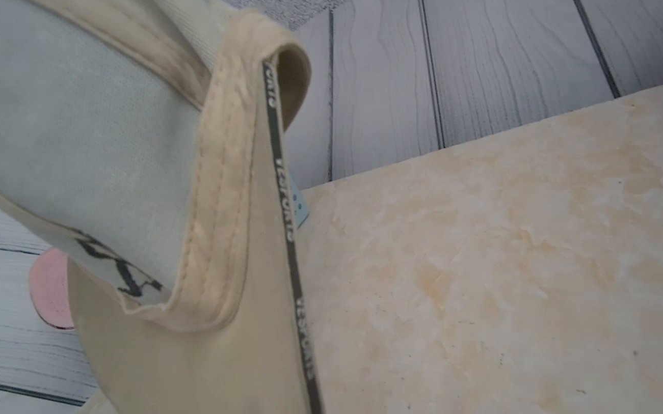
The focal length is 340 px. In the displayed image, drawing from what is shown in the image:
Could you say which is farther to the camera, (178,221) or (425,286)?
(425,286)

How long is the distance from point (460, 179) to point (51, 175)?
13.81 inches

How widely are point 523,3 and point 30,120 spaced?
481 mm

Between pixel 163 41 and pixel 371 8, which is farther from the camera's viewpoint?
pixel 371 8

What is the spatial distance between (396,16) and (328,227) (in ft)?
0.920

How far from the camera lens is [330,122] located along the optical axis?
57.7 centimetres

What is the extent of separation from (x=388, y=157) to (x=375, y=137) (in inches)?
1.43

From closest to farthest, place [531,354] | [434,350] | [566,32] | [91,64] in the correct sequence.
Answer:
[91,64] → [531,354] → [434,350] → [566,32]

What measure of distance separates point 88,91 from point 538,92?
478 mm

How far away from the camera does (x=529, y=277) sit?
9.82 inches

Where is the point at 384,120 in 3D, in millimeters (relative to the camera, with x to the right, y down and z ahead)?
(84, -121, 541)

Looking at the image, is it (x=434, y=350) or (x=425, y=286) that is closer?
(x=434, y=350)

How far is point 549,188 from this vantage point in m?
0.310

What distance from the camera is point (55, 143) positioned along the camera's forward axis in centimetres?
15.3

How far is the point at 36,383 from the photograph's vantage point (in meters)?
0.415

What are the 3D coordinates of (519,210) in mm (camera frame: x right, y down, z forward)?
(174, 4, 307)

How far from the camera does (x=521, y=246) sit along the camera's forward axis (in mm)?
274

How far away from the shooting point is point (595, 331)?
199 millimetres

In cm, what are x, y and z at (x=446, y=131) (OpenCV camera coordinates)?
(17.1, -10.2, 51.0)

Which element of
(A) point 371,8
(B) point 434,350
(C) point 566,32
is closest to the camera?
(B) point 434,350

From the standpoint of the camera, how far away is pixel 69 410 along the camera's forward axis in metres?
0.422

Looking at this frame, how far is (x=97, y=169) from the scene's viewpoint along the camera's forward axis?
155 mm

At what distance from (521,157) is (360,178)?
213 millimetres
